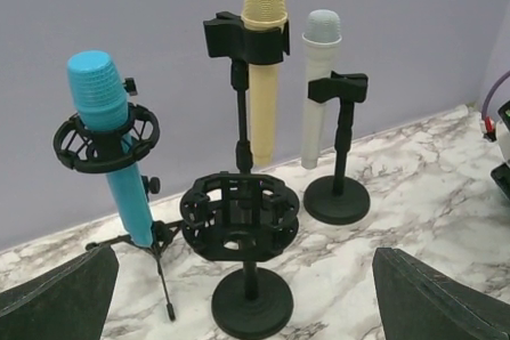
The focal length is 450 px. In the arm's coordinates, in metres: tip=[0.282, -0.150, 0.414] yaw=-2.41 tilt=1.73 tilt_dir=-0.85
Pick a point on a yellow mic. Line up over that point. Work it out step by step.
Yellow mic: pixel (265, 5)
Where the gripper would land: below the image
Gap right in the image ≈ 0.006 m
Gap up in the image ≈ 0.391 m
Image right, in the arm's axes = (cos(yaw), sin(yaw)) = (cos(-2.41), sin(-2.41)) = (-0.744, -0.668)
Image up, in the arm's axes = (-sin(yaw), cos(yaw)) = (0.668, -0.744)
Move = gap right · image right + gap up · image up = 0.006 · (-0.744, -0.668) + 0.391 · (0.668, -0.744) = (0.257, -0.295) m
Goal = tip + move = (0.282, -0.150) + (0.257, -0.295) = (0.539, -0.445) m
Distance to move = √(0.257² + (-0.295)²) = 0.391 m
Lined up before moving (within 0.02 m)? 0.391 ≥ 0.02, so no
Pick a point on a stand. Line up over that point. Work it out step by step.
Stand: pixel (249, 226)
Where the gripper would land: below the image
Gap right in the image ≈ -0.013 m
Gap up in the image ≈ 0.203 m
Image right, in the arm's axes = (cos(yaw), sin(yaw)) = (cos(-2.41), sin(-2.41)) = (-0.744, -0.668)
Image up, in the arm's axes = (-sin(yaw), cos(yaw)) = (0.668, -0.744)
Move = gap right · image right + gap up · image up = -0.013 · (-0.744, -0.668) + 0.203 · (0.668, -0.744) = (0.145, -0.142) m
Goal = tip + move = (0.282, -0.150) + (0.145, -0.142) = (0.427, -0.292) m
Distance to move = √(0.145² + (-0.142)²) = 0.203 m
Lined up before moving (within 0.02 m)? 0.203 ≥ 0.02, so no
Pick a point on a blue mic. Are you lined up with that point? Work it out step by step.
Blue mic: pixel (95, 81)
Where the gripper would land: below the image
Gap right in the image ≈ -0.136 m
Gap up in the image ≈ 0.244 m
Image right, in the arm's axes = (cos(yaw), sin(yaw)) = (cos(-2.41), sin(-2.41)) = (-0.744, -0.668)
Image up, in the arm's axes = (-sin(yaw), cos(yaw)) = (0.668, -0.744)
Move = gap right · image right + gap up · image up = -0.136 · (-0.744, -0.668) + 0.244 · (0.668, -0.744) = (0.264, -0.091) m
Goal = tip + move = (0.282, -0.150) + (0.264, -0.091) = (0.546, -0.241) m
Distance to move = √(0.264² + (-0.091)²) = 0.279 m
Lined up (within 0.02 m)? 0.279 ≥ 0.02, so no
